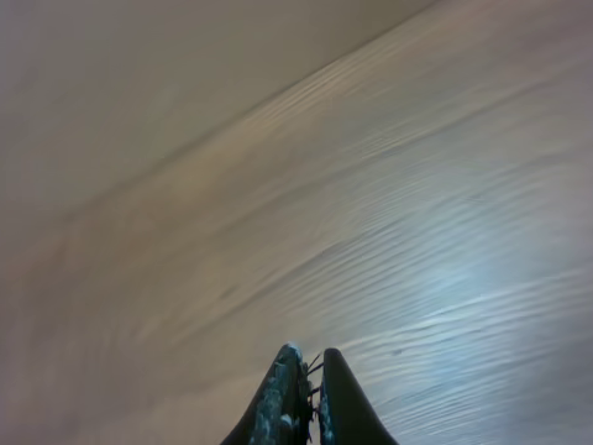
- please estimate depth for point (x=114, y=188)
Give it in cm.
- approximately 73.7 centimetres
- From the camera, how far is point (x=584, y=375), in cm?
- approximately 37.2 centimetres
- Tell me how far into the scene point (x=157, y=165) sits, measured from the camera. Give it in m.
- approximately 0.700 metres
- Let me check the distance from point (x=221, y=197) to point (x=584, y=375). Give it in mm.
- approximately 504 millimetres
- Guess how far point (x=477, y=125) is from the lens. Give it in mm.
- approximately 469 millimetres
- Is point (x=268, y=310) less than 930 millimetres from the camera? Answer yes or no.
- yes
